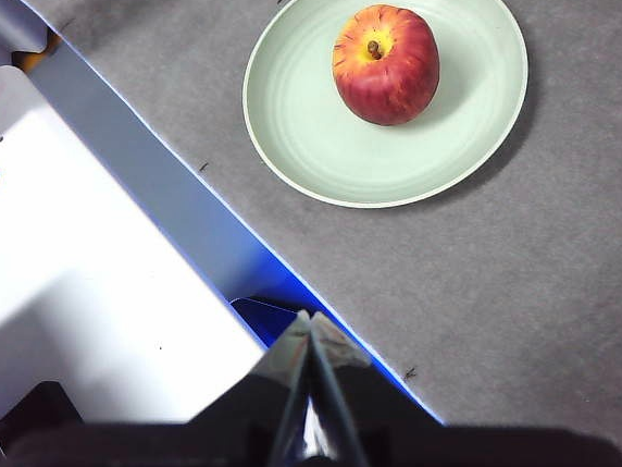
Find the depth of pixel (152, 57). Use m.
0.433
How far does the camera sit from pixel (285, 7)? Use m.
0.391
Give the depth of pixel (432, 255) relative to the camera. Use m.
0.329
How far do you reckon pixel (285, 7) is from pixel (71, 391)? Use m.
0.342
